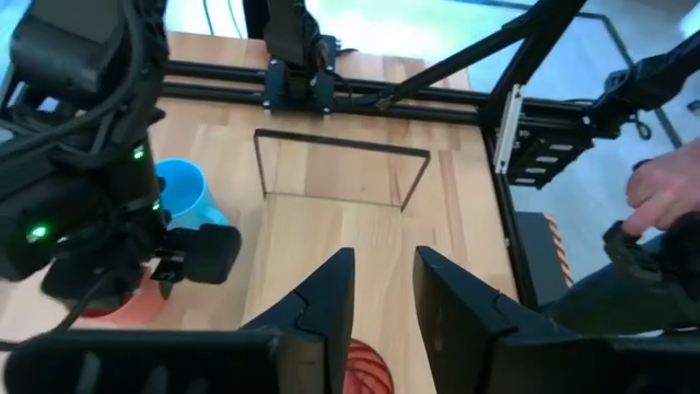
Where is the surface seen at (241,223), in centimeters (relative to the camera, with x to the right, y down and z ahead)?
(-16.8, 3.5, 53.2)

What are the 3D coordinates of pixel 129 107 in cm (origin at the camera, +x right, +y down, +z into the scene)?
(-14.6, -6.1, 23.0)

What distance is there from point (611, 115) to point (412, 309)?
54.4cm

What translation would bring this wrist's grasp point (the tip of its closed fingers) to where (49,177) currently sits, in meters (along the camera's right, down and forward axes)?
(-0.198, -0.033, 0.107)

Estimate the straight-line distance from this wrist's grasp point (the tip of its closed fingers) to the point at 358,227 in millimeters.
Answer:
402

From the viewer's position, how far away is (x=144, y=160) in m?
0.263

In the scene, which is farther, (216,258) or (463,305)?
(216,258)

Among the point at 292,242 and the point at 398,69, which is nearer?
the point at 292,242

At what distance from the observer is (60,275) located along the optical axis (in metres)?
0.259

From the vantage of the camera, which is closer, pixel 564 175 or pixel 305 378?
pixel 305 378

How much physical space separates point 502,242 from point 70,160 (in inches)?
22.24

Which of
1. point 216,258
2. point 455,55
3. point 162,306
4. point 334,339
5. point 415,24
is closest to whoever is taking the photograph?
point 334,339

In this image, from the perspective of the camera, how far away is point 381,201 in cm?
58.4

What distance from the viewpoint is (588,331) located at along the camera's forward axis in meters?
0.494

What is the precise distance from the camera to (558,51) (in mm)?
2127

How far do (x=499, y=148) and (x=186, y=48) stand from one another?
63.5cm

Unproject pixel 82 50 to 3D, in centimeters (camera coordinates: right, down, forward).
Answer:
(-16.5, -9.1, 21.3)

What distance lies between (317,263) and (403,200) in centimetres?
19.4

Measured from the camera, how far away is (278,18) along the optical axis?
498 mm

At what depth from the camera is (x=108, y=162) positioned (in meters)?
0.234

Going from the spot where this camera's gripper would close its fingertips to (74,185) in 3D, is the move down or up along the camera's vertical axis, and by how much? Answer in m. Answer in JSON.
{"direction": "up", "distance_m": 0.029}

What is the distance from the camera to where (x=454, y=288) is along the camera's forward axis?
0.246ft

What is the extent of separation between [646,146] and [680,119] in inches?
16.21

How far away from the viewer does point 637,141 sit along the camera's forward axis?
1.945 m

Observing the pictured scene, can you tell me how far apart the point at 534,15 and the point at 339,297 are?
22.58 inches

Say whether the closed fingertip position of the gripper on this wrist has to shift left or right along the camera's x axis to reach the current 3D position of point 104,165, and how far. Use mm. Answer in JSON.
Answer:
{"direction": "left", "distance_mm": 176}

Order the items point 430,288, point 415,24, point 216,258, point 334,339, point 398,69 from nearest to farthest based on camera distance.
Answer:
point 334,339 < point 430,288 < point 216,258 < point 398,69 < point 415,24
